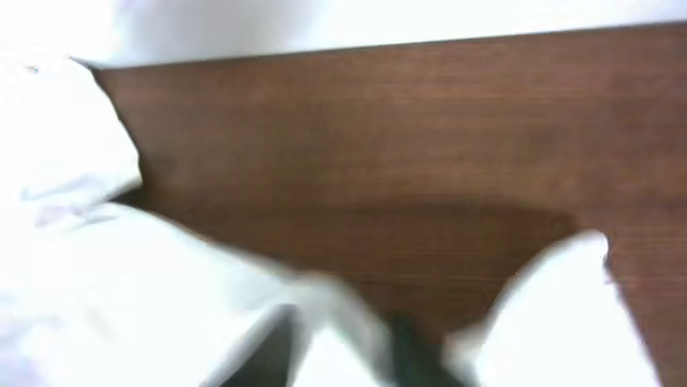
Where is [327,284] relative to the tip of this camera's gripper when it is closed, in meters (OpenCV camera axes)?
(-0.007, 0.019, 0.109)

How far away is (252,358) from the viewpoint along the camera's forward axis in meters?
0.072

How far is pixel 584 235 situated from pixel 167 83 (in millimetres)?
289

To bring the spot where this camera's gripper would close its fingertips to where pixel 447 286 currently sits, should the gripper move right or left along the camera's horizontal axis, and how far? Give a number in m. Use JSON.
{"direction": "right", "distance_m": 0.059}

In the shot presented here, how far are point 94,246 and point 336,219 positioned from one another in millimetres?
151

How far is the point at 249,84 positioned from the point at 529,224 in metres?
0.200

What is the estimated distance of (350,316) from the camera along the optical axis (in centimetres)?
18.9

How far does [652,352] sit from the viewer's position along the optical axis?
0.166 meters

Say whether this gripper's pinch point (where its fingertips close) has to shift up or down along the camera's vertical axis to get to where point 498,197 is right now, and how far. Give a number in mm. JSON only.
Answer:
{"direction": "up", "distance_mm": 32}

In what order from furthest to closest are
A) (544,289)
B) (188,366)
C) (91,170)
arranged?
(91,170), (188,366), (544,289)

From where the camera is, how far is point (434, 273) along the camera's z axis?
19.3 cm

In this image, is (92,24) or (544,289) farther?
(92,24)

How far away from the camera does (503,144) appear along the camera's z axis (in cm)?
20.2

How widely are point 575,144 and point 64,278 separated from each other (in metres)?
0.315

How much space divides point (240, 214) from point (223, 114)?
0.241 ft

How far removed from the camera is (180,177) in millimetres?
239

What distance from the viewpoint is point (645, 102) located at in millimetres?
192

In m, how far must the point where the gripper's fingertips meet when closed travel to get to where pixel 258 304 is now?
0.119

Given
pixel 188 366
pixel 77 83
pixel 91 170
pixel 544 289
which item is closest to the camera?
pixel 544 289

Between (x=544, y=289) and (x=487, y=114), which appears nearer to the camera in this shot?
(x=544, y=289)

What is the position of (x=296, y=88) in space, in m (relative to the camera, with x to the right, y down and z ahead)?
(-0.030, -0.070, 0.236)

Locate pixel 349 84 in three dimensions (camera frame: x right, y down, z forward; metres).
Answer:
(0.006, -0.071, 0.230)

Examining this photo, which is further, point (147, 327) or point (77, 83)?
point (77, 83)

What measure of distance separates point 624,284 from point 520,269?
4.9 centimetres

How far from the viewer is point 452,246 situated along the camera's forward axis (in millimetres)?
194

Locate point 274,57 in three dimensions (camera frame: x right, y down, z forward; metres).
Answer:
(-0.047, -0.095, 0.246)

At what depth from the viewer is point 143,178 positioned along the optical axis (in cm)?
24.4
